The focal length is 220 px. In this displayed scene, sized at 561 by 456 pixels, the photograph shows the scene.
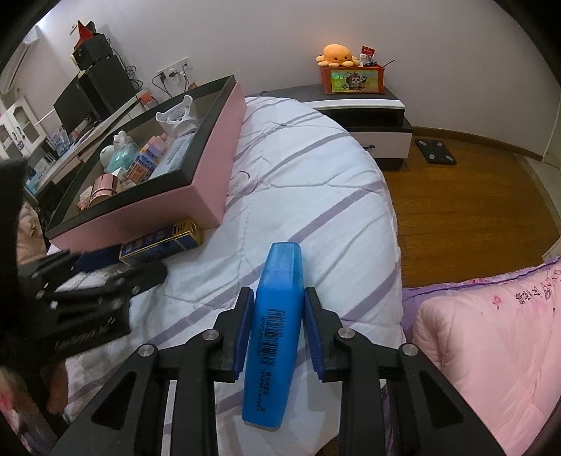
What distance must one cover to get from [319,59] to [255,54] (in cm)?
37.2

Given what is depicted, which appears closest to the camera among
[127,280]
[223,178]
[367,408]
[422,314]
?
[367,408]

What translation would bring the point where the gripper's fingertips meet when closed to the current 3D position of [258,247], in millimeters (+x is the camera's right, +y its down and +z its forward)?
(-13, -32, 15)

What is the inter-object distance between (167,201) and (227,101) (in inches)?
5.61

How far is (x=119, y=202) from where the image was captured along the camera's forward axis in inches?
5.38

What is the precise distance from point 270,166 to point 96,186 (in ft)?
0.682

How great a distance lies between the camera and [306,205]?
15.4 centimetres

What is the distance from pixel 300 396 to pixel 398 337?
0.253 feet

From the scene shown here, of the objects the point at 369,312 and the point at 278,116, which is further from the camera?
the point at 278,116

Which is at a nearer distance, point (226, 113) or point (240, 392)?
point (240, 392)

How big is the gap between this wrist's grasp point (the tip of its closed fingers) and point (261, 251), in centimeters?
3.3

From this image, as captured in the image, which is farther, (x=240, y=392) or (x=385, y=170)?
(x=385, y=170)

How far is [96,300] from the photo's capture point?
8.5 centimetres

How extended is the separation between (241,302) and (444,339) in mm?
292

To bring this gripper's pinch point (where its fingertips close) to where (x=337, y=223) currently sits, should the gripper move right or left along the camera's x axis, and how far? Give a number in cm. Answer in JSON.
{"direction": "right", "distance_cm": 4.0}

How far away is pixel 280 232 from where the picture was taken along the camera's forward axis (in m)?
0.147

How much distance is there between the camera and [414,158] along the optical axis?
109.5 cm

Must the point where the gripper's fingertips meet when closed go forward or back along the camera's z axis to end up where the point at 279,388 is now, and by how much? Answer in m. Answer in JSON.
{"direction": "back", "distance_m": 0.041}

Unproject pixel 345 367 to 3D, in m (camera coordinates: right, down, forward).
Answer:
(0.024, 0.045, 0.064)

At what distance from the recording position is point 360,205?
145 mm

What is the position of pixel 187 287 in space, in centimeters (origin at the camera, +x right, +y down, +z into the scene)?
(-6.2, 3.3, 14.0)

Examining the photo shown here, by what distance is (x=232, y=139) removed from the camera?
0.677 ft

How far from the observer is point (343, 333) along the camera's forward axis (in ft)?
0.249

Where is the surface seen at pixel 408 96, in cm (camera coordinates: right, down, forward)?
(86.7, -94.3, 98.8)

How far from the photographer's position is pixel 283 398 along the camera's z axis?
8.7 centimetres

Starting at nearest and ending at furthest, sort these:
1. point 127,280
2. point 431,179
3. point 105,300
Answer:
1. point 105,300
2. point 127,280
3. point 431,179

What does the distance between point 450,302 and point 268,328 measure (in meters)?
0.302
